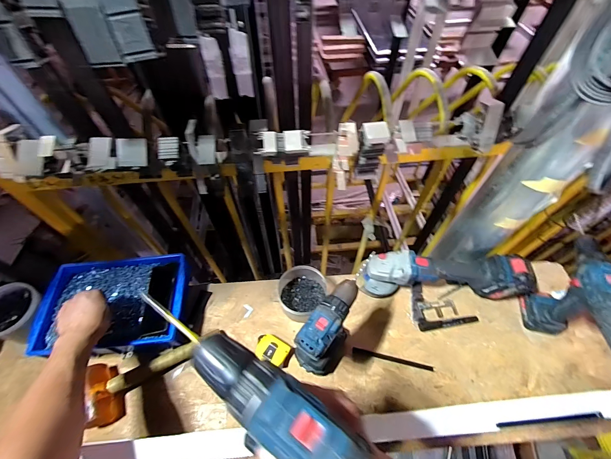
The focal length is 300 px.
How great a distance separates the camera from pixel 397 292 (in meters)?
0.741

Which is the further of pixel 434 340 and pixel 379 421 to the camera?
pixel 434 340

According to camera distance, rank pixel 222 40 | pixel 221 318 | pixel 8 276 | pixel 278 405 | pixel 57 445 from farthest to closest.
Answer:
pixel 8 276
pixel 221 318
pixel 222 40
pixel 57 445
pixel 278 405

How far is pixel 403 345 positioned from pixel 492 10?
24.82 inches

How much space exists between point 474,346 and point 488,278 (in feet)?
0.518

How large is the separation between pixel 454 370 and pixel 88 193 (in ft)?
3.715

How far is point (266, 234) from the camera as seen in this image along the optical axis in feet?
3.862

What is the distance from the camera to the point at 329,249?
1600 millimetres

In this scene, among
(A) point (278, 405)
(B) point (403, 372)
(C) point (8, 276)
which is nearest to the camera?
(A) point (278, 405)

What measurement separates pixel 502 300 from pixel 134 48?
88.1 centimetres

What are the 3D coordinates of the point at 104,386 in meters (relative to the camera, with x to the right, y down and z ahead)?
(-0.412, 0.322, 0.609)

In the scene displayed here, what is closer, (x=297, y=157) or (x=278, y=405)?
(x=278, y=405)

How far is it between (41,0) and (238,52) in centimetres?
31.1

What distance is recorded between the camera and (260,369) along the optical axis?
228 mm

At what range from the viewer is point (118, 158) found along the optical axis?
0.534 metres

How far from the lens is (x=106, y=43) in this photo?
372 millimetres

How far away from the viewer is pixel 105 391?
60.6cm

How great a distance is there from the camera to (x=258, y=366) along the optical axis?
0.754ft

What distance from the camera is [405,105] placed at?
1498 millimetres

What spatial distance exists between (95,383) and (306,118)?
2.558ft

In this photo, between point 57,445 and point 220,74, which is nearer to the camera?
point 57,445

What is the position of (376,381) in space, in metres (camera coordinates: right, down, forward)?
(0.153, 0.327, 0.639)

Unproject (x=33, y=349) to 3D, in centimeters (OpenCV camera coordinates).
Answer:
(-57.1, 25.2, 62.3)
